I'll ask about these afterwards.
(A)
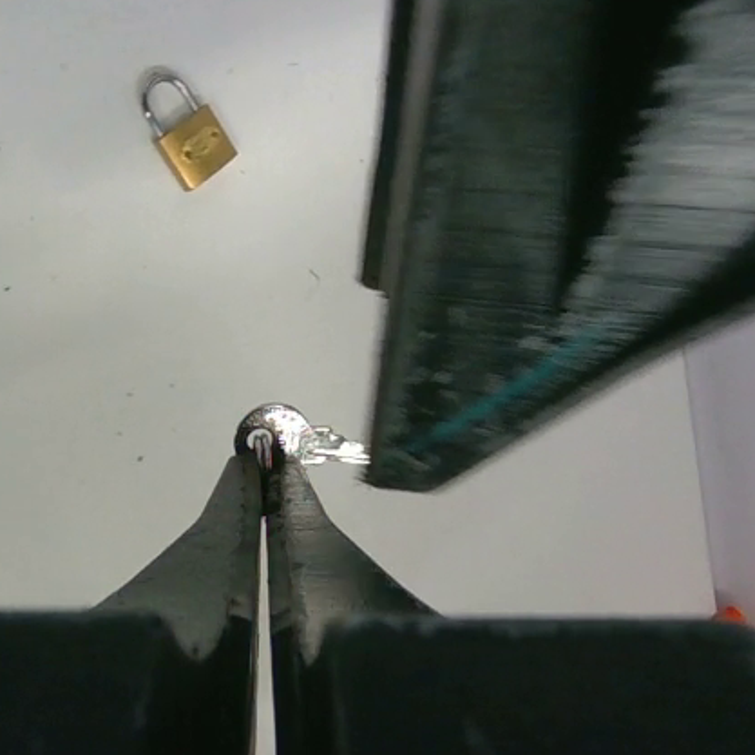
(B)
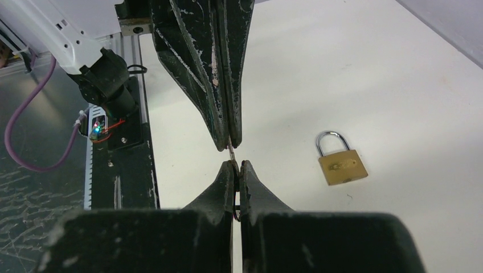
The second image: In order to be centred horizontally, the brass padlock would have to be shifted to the left.
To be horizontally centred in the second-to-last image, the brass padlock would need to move right.
